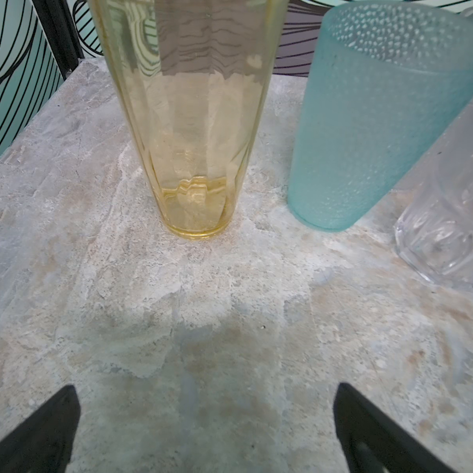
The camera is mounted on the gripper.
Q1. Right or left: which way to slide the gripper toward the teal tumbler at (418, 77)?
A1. Right.

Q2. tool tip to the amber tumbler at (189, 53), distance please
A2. 11.4cm.

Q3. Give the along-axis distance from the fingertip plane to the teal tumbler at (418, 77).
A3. 6.1cm.

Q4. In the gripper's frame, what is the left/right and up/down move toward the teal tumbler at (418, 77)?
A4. Right: 8.7cm / up: 9.6cm.

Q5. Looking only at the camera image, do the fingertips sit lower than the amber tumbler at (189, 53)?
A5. Yes.

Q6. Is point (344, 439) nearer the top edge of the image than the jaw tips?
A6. No.

